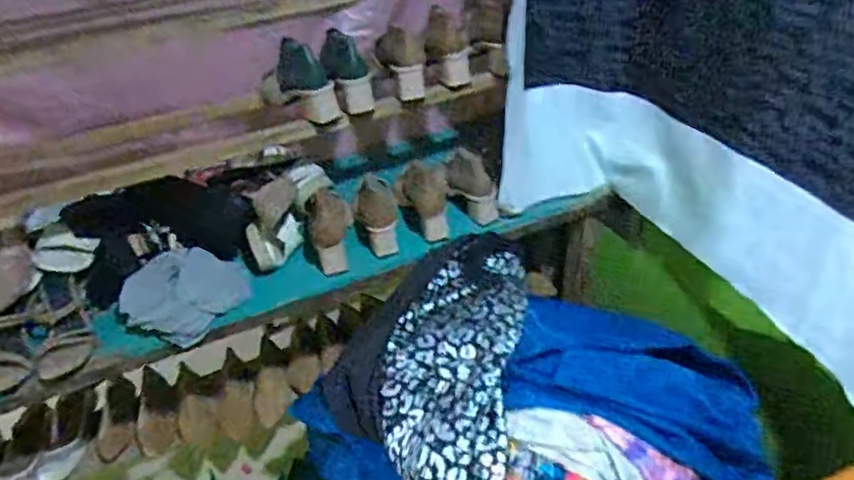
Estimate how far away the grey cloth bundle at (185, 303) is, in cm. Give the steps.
Endpoints: (119, 294), (251, 294)
Real size ≈ 23.1 cm
Size in the image = 251 - 119 = 132 px
Focal length ≈ 630 px
Distance = focal length * real size / size in the image = 630 * 23.1 / 132 = 110.2 cm
